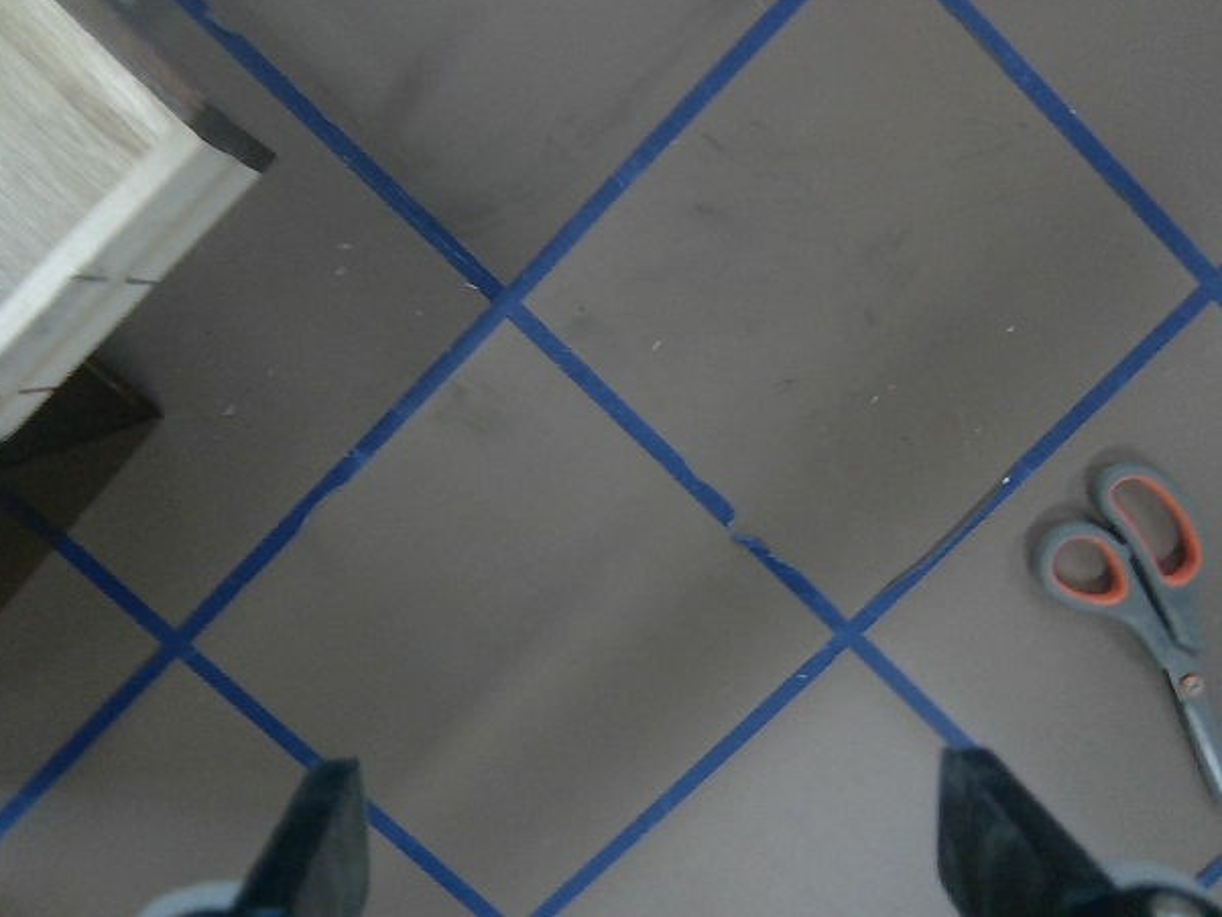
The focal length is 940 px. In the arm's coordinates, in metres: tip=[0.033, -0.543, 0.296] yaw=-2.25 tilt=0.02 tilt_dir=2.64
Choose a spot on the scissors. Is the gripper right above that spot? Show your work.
Scissors: pixel (1143, 590)
Going straight down, the gripper lands at: (600, 479)
Gap right in the image ≈ 0.268 m
Gap up in the image ≈ -0.060 m
Image right, in the arm's axes = (cos(yaw), sin(yaw)) = (cos(-2.25), sin(-2.25)) = (-0.628, -0.778)
Image up, in the arm's axes = (-sin(yaw), cos(yaw)) = (0.778, -0.628)
Move = gap right × image right + gap up × image up = 0.268 × (-0.628, -0.778) + (-0.060) × (0.778, -0.628) = (-0.215, -0.171) m
Goal = tip + move = (0.033, -0.543) + (-0.215, -0.171) = (-0.182, -0.714) m
Length of the move = √((-0.215)² + (-0.171)²) = 0.275 m
Lined up (within 0.02 m)? 0.275 ≥ 0.02, so no
